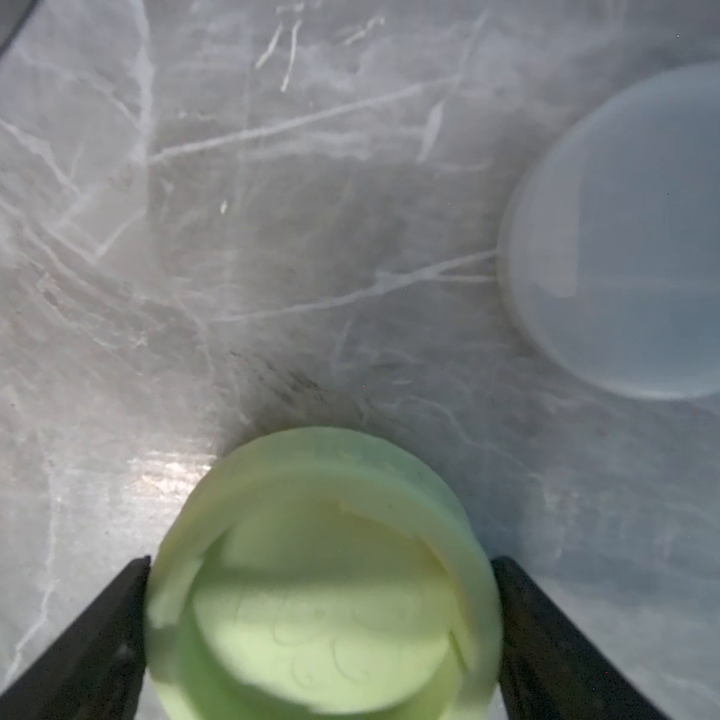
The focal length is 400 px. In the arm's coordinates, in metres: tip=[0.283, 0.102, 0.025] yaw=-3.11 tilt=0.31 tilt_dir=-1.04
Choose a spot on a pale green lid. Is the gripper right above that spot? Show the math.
Pale green lid: pixel (323, 599)
Where the gripper would land: (324, 581)
Gap right in the picture: about 0.000 m
Gap up in the picture: about 0.003 m
Picture right, in the arm's axes = (cos(yaw), sin(yaw)) = (cos(-3.11), sin(-3.11)) = (-1.000, -0.032)
Picture up, in the arm's axes = (-sin(yaw), cos(yaw)) = (0.032, -1.000)
Move = gap right * picture right + gap up * picture up = 0.000 * (-1.000, -0.032) + 0.003 * (0.032, -1.000) = (0.000, -0.003) m
Target = tip + move = (0.283, 0.102) + (0.000, -0.003) = (0.283, 0.099) m
Distance to move = sqrt(0.000^2 + (-0.003)^2) = 0.003 m
Lined up (within 0.02 m)? 0.003 < 0.02, so yes
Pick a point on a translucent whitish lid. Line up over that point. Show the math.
Translucent whitish lid: pixel (687, 230)
Where the gripper would land: (324, 581)
Gap right in the picture: about 0.071 m
Gap up in the picture: about 0.075 m
Picture right, in the arm's axes = (cos(yaw), sin(yaw)) = (cos(-3.11), sin(-3.11)) = (-1.000, -0.032)
Picture up, in the arm's axes = (-sin(yaw), cos(yaw)) = (0.032, -1.000)
Move = gap right * picture right + gap up * picture up = 0.071 * (-1.000, -0.032) + 0.075 * (0.032, -1.000) = (-0.069, -0.077) m
Target = tip + move = (0.283, 0.102) + (-0.069, -0.077) = (0.214, 0.025) m
Distance to move = sqrt((-0.069)^2 + (-0.077)^2) = 0.103 m
Lined up already (within 0.02 m)? 0.103 >= 0.02, so no
